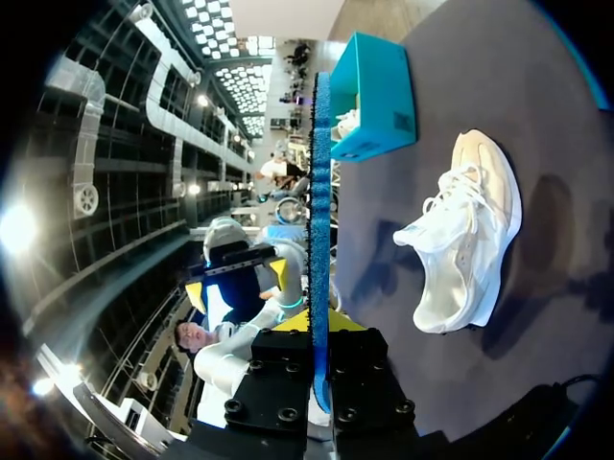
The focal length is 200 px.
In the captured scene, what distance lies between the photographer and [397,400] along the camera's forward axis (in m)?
0.047

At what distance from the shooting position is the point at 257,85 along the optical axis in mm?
5934

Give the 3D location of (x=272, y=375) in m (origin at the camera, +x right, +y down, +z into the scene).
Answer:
(-0.018, 0.053, 0.062)

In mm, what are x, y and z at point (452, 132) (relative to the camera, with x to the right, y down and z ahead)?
(238, -187, 273)

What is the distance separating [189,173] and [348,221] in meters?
7.370

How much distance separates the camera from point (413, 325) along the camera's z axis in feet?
1.302

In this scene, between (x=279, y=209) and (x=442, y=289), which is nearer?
(x=442, y=289)

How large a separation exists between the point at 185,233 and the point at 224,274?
747.1 cm

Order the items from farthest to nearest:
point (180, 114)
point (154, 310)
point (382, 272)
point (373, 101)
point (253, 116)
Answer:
point (253, 116) > point (180, 114) > point (154, 310) > point (382, 272) > point (373, 101)

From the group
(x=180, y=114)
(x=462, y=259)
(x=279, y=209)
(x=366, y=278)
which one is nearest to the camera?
(x=462, y=259)

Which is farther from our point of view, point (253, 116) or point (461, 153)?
point (253, 116)

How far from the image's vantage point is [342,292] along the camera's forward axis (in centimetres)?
93.3

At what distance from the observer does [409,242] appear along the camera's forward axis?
0.185 meters

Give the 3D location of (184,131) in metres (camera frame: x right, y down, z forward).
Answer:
(-4.518, -3.463, 4.931)

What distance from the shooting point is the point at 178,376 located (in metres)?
3.813

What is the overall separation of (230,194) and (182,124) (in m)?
3.549

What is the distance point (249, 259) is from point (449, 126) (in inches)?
16.23

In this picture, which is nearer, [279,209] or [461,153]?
[461,153]

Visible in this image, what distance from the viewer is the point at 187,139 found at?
5189 millimetres

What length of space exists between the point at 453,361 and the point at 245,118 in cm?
907.8

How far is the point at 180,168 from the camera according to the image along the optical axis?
531.6 cm

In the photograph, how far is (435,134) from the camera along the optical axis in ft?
1.046

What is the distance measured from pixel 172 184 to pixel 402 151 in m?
7.089
